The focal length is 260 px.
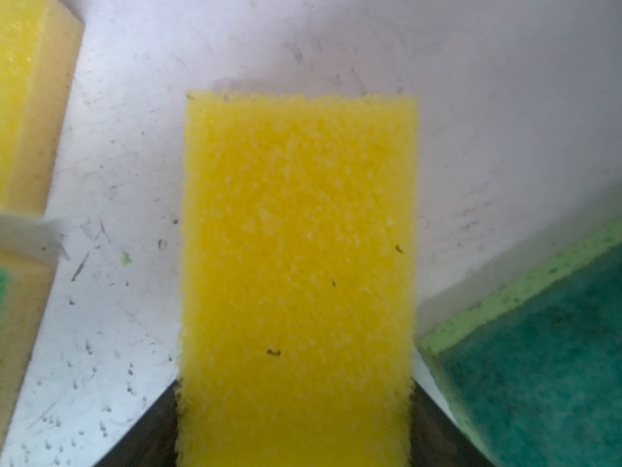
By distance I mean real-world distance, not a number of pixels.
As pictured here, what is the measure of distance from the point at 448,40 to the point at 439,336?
0.328 feet

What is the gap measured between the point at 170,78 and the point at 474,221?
12.2 cm

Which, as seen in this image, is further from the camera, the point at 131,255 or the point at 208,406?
the point at 131,255

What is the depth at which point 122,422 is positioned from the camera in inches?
3.71

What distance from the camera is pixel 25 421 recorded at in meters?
0.09

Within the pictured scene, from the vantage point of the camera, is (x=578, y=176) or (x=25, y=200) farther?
(x=578, y=176)

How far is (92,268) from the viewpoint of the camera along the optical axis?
0.300ft

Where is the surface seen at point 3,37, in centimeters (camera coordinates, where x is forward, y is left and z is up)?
(6.9, 8.9, 5.3)

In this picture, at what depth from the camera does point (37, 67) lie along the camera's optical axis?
75 millimetres

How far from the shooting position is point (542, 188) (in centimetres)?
10.2

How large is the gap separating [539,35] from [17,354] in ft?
0.71

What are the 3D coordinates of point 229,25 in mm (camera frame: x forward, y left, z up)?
(92, 30, 71)

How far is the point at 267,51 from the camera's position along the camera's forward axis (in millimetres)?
94

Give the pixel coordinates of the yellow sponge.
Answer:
[296, 241]

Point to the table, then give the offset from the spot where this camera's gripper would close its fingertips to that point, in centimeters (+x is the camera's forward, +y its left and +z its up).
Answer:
(486, 121), offset (0.5, -7.2, 8.8)

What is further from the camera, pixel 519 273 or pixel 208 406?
pixel 519 273

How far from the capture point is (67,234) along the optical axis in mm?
90

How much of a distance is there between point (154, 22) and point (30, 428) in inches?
5.80

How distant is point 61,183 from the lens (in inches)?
3.50
